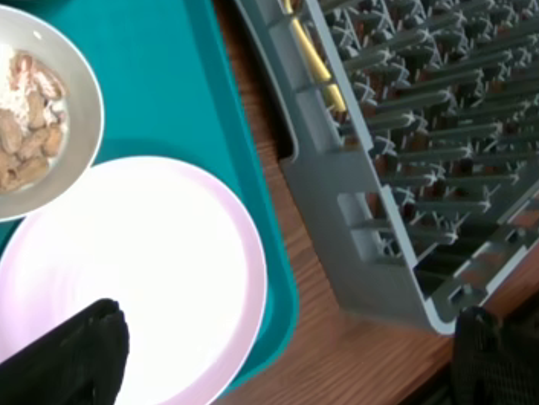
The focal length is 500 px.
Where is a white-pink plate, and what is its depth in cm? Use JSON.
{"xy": [142, 240], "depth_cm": 35.0}
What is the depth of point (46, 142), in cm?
30.9
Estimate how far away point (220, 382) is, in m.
0.358
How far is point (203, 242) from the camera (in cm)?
37.4
